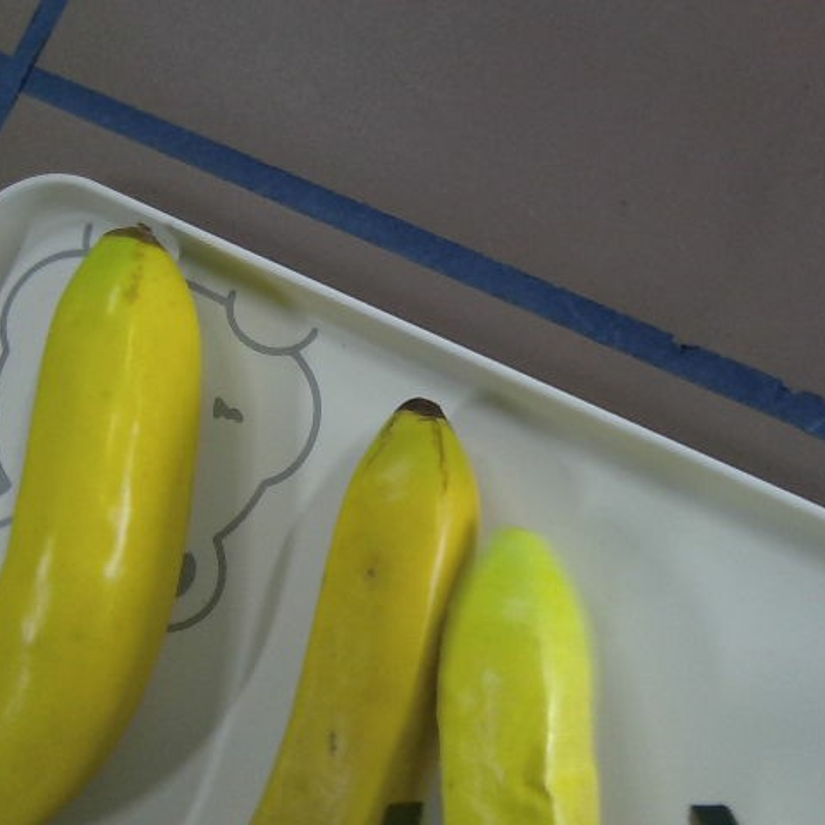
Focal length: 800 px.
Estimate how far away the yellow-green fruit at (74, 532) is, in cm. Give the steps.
True size ≈ 4.2 cm
Edges: (14, 516), (180, 560)
Apparent size = sqrt((180 - 14)^2 + (560 - 516)^2) = 172 px
Depth = focal length * true size / apparent size = 800 * 4.2 / 172 = 19.5 cm
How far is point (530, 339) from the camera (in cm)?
22.3
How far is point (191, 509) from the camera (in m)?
0.231
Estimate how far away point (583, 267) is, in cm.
22.3
